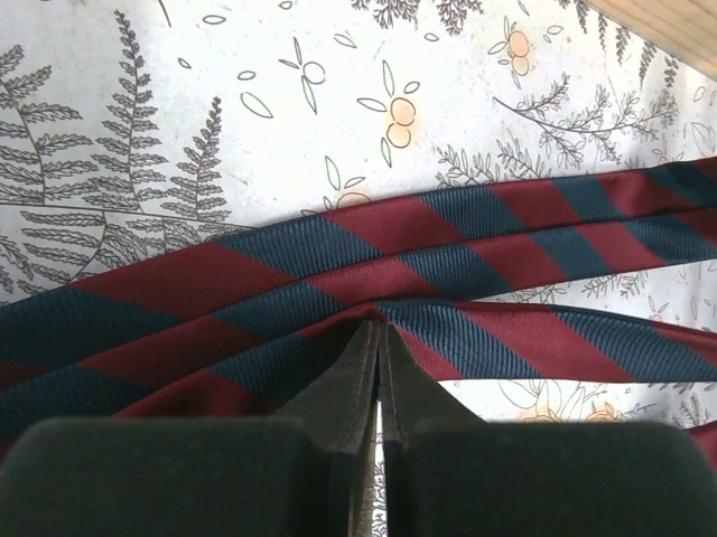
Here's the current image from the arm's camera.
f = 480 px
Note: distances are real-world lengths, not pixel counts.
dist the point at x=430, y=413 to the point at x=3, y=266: 10.0 centimetres.
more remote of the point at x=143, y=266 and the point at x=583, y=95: The point at x=583, y=95.
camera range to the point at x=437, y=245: 16.1 centimetres.
